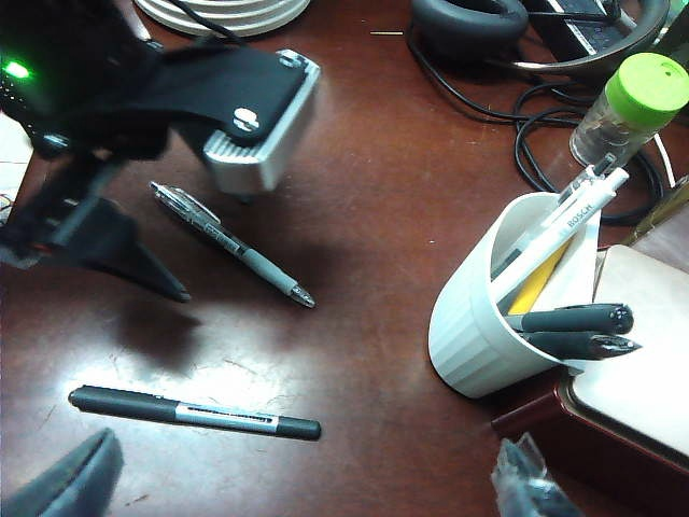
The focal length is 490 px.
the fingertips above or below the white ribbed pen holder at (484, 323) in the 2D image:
below
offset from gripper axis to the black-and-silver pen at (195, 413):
left: 8 cm, down: 14 cm
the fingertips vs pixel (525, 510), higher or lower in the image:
higher
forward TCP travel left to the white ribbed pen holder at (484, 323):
12 cm
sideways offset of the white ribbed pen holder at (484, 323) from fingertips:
right: 7 cm
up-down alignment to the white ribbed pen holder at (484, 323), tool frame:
down: 7 cm
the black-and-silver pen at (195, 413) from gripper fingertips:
20 cm
